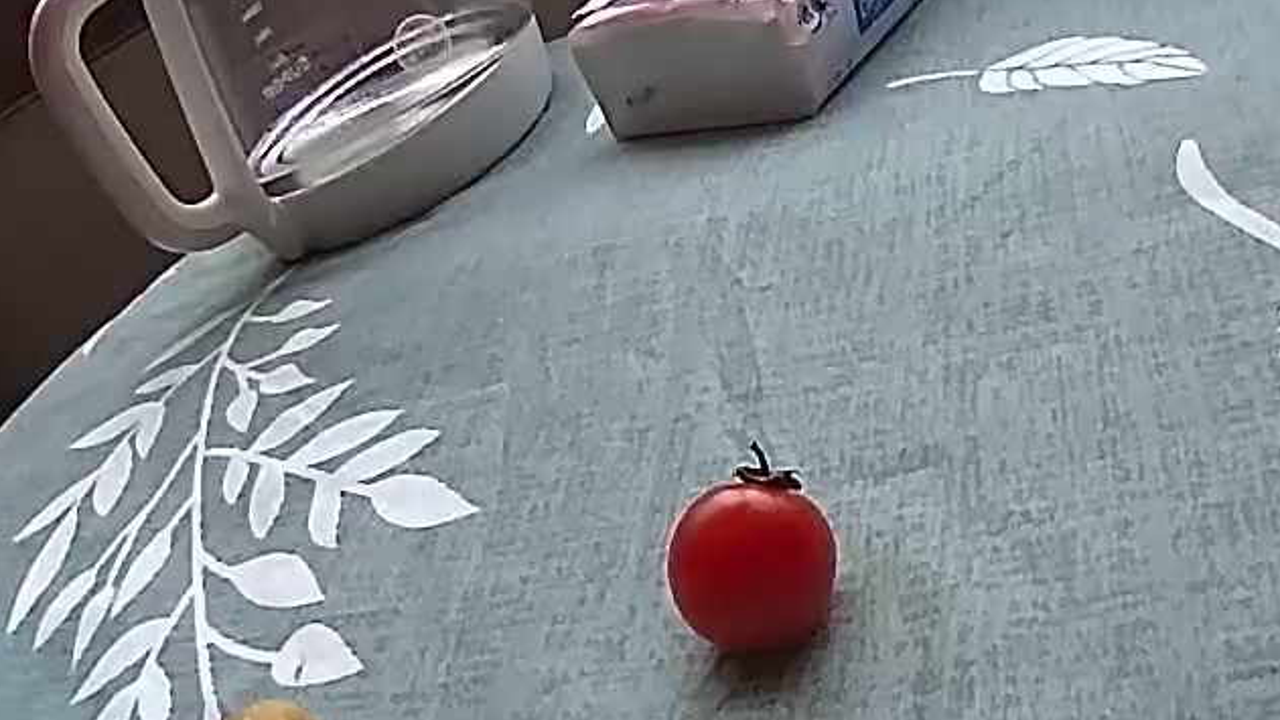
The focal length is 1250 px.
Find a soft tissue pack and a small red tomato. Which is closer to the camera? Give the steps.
Soft tissue pack: at (745, 13), depth ≈ 37.8 cm
Small red tomato: at (755, 552), depth ≈ 20.9 cm
Compare the depths: 20.9 < 37.8
Closer to the camera: small red tomato
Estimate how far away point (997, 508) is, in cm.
22.3
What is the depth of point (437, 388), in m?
0.336
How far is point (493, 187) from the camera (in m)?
0.464
